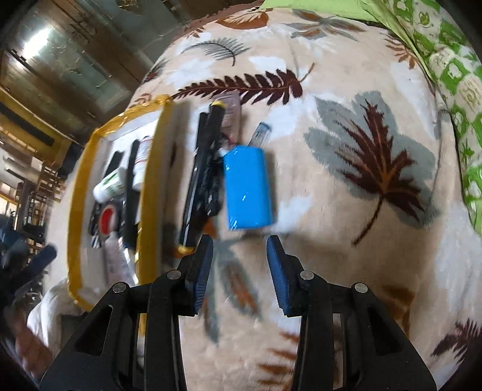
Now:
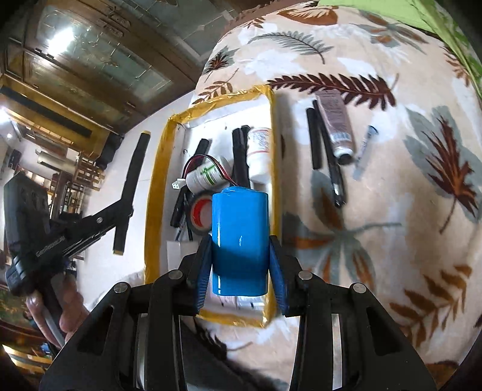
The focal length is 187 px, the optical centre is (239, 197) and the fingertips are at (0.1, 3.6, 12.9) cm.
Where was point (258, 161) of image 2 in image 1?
[140, 170]
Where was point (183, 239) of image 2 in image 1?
[96, 246]
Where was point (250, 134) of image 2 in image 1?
[140, 144]
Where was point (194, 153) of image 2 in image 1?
[108, 165]
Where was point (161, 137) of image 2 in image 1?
[86, 150]
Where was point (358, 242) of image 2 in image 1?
[234, 254]
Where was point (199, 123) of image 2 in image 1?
[119, 135]
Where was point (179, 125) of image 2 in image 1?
[102, 138]
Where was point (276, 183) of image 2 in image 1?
[154, 191]
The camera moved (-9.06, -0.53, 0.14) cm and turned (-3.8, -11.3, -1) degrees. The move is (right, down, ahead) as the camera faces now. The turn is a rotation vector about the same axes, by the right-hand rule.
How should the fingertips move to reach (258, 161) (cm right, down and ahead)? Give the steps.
Same point in image 1: (140, 170)
Lens distortion: too large to triangulate
Depth by eye ≈ 19.6 cm
Right of the camera ≈ 2.1 cm
Down from the camera ≈ -3.9 cm
From the fingertips = (right, down, depth) - fingertips = (2.1, -3.9, 19.6) - (0.1, 3.6, 12.9) = (2.0, -7.5, 6.7) cm
Would the fingertips close on that exact spot? no
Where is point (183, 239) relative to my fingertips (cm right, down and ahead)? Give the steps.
Same point in image 1: (96, 246)
Lens distortion: too large to triangulate
Depth by eye ≈ 26.0 cm
Right of the camera ≈ -8.3 cm
Down from the camera ≈ 6.3 cm
From the fingertips = (right, down, depth) - fingertips = (-8.3, 6.3, 26.0) - (0.1, 3.6, 12.9) = (-8.4, 2.7, 13.1) cm
Would the fingertips close on that exact spot? no
